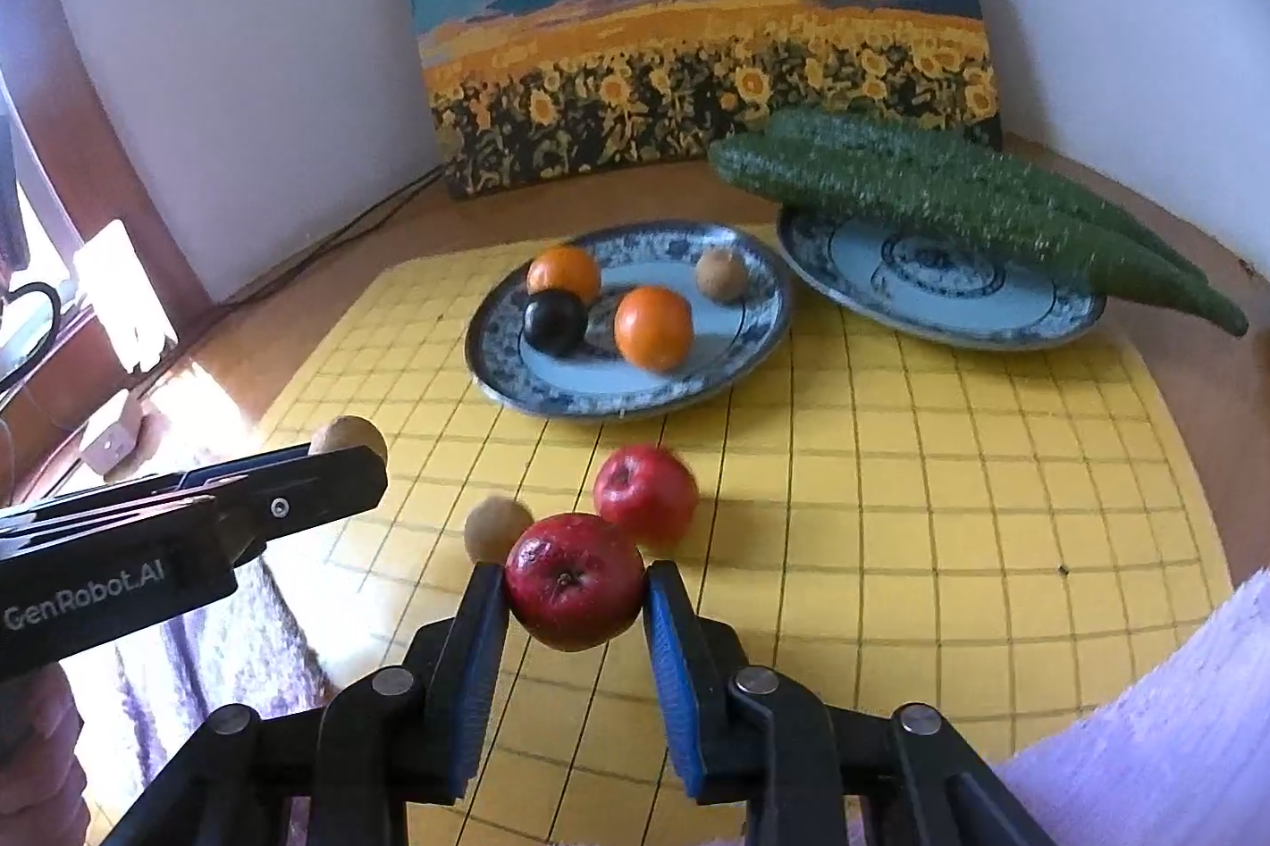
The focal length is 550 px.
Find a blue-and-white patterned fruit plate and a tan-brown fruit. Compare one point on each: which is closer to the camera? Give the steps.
Blue-and-white patterned fruit plate: at (584, 386), depth ≈ 22.1 cm
Tan-brown fruit: at (495, 523), depth ≈ 16.3 cm
Depths: 16.3 < 22.1
Closer: tan-brown fruit
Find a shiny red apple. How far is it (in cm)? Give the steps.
Location: (575, 575)
Edges: (562, 514), (589, 647)
Span in pixels = sqrt((589 - 562)^2 + (647 - 514)^2) = 136 px
Actual span ≈ 2.8 cm
Distance = focal length * actual span / span in pixels = 550 * 2.8 / 136 = 11.3 cm
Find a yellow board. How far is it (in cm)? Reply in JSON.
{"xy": [991, 539], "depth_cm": 13.2}
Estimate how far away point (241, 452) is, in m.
0.272
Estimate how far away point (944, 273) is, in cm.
21.3
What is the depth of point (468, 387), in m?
0.248
